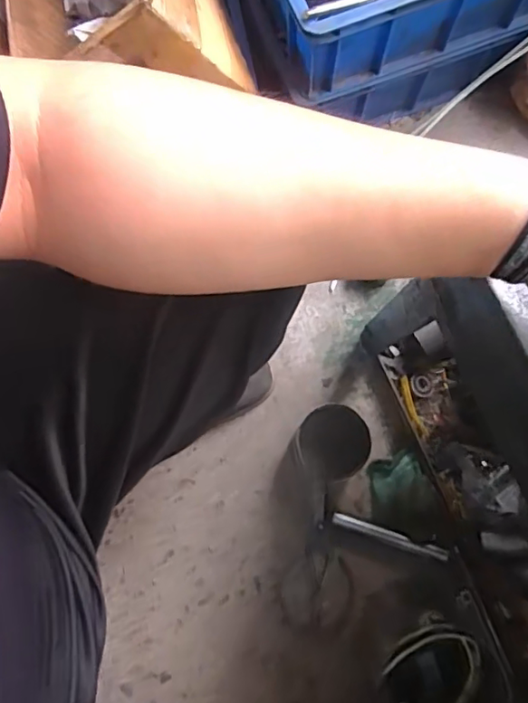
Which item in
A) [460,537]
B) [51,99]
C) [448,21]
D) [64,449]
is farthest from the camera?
[460,537]

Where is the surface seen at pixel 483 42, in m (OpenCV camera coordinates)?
(0.301, -0.425, 0.703)

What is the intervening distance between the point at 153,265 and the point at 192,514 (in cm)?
57.2

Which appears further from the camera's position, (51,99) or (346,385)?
(346,385)

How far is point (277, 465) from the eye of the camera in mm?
781

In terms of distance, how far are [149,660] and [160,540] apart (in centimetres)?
13.6

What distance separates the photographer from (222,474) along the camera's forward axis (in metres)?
0.79

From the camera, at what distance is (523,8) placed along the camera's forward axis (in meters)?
0.66

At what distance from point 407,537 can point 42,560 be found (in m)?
0.51

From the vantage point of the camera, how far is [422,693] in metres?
0.67

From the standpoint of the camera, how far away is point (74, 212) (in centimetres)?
25.6

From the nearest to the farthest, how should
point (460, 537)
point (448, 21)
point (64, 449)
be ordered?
1. point (64, 449)
2. point (448, 21)
3. point (460, 537)

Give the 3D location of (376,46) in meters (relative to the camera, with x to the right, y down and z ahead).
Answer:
(0.137, -0.373, 0.628)

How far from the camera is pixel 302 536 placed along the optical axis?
0.78 meters

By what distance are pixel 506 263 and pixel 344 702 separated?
2.202ft

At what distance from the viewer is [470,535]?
745 millimetres

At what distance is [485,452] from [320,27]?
0.53m

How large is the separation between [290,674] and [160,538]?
227 mm

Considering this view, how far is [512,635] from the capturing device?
72.8 centimetres

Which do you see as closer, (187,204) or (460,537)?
(187,204)

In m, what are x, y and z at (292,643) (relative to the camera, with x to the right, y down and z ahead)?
(0.038, 0.355, 0.767)

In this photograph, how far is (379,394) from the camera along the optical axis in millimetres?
785

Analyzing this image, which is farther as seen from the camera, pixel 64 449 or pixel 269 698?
pixel 269 698
